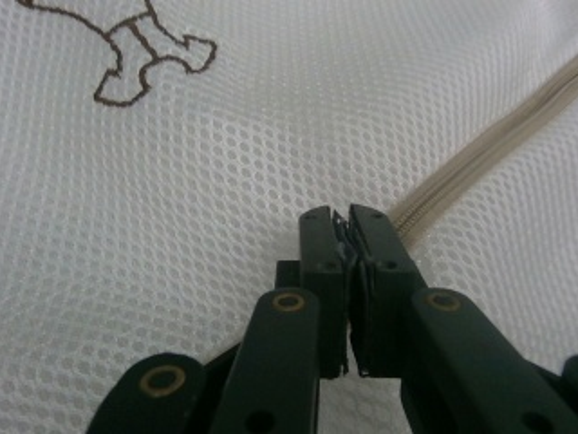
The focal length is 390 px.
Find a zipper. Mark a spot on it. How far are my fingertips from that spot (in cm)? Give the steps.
Where the fingertips would meet: pixel (337, 239), depth ≈ 11.2 cm
Zipper: pixel (409, 214), depth ≈ 11.4 cm
Ahead = object depth - fingertip depth = 11.4 - 11.2 = 0.2 cm
Right of the fingertips ≈ 2.1 cm
Down from the fingertips ≈ -0.7 cm
Total distance = sqrt(ahead^2 + right^2 + down^2) = sqrt(0.2^2 + 2.1^2 + (-0.7)^2) = 2.2 cm
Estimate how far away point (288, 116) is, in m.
0.14
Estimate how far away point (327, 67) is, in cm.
15.4
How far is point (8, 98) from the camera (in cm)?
12.6
